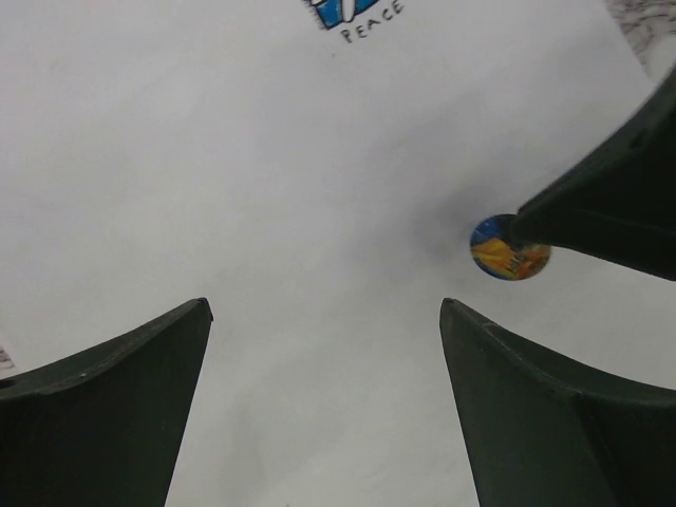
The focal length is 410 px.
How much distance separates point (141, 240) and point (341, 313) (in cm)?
14.8

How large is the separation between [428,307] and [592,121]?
0.183 meters

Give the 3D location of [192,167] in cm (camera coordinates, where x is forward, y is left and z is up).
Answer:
(28.7, 10.3, 6.3)

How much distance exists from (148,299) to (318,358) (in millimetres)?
125

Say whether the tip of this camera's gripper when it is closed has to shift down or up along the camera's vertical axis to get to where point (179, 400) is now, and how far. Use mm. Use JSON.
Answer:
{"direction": "down", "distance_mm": 23}

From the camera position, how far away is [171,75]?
28.6 centimetres

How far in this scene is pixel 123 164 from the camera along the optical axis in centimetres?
28.5

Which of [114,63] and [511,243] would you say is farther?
[114,63]

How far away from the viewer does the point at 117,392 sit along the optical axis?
89 millimetres

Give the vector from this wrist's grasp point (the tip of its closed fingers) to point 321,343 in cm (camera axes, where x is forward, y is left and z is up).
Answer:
(14.2, 0.7, -4.1)

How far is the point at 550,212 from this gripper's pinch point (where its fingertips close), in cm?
12.7

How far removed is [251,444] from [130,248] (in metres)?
0.160

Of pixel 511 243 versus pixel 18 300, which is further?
pixel 18 300

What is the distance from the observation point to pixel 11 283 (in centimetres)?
28.1

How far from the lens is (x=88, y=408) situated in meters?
0.079

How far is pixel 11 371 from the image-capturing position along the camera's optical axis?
282mm

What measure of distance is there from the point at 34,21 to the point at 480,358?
35.6 centimetres

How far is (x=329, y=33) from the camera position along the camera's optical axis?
0.292m

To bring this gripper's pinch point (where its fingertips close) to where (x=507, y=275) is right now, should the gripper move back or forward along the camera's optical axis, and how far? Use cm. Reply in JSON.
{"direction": "forward", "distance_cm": 9.2}

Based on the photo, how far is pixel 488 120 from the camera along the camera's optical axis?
298 millimetres

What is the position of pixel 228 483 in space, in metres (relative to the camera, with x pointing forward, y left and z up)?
(0.287, 0.079, -0.157)

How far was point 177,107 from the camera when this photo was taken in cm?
28.7

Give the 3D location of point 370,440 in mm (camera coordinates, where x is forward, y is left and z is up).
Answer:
(293, -21, -130)

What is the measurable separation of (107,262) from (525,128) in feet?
1.024
